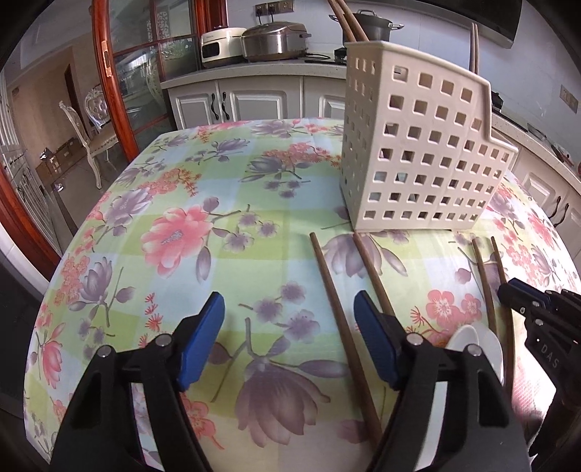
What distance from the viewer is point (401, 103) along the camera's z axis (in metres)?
0.101

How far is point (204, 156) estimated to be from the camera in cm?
29.8

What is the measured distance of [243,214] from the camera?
0.208 metres

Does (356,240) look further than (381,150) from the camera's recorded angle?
Yes

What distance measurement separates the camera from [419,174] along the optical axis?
0.450ft

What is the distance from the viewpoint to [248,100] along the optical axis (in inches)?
29.20

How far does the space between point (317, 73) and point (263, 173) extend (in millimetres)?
527

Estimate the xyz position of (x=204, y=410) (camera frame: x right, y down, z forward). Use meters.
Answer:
(-0.051, 0.103, 0.099)

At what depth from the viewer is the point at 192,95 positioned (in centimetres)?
81.9

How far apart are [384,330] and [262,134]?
345mm

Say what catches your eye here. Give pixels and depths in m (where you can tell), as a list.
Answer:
- chair (86, 142)
- cream perforated utensil holder (421, 153): 0.124 m

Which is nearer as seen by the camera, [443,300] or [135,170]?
[443,300]

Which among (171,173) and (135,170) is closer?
(171,173)

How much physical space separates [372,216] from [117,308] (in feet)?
0.746

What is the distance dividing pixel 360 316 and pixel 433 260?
107mm

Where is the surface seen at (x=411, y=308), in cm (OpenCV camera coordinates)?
(8.8, 5.0, 13.9)

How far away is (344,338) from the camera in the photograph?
130 millimetres

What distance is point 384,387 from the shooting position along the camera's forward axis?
106 millimetres
